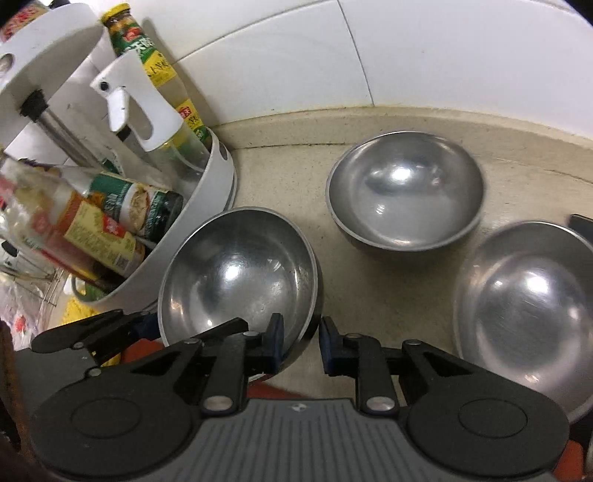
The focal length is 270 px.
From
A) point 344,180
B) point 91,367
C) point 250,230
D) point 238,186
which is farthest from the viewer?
point 238,186

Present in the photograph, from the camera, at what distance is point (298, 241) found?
15.1cm

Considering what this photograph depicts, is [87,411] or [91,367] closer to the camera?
[87,411]

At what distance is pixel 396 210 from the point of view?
0.200 m

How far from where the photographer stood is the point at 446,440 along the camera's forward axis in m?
0.040

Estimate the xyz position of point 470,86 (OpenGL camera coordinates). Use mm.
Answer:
(155, 152, -174)

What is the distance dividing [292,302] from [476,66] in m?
0.244

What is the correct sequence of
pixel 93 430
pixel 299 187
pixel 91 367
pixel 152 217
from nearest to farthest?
1. pixel 93 430
2. pixel 91 367
3. pixel 152 217
4. pixel 299 187

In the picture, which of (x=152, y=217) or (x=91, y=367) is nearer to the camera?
(x=91, y=367)

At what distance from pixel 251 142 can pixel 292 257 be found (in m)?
0.260

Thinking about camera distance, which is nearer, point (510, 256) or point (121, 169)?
point (510, 256)

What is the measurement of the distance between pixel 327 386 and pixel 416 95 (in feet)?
0.865

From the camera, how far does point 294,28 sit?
0.197 m

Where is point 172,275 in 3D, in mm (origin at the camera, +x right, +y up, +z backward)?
(-81, -12, -166)

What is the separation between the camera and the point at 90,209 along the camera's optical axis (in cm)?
19.5

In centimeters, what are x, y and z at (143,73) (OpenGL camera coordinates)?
(-14.2, 16.9, -18.4)

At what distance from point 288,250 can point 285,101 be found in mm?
221

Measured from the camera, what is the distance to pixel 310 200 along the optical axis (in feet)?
0.888

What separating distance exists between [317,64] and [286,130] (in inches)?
3.95

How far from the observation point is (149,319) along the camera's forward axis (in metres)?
0.162

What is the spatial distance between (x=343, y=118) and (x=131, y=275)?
0.878 ft

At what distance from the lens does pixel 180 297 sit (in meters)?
0.168

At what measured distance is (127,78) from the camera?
0.169 meters
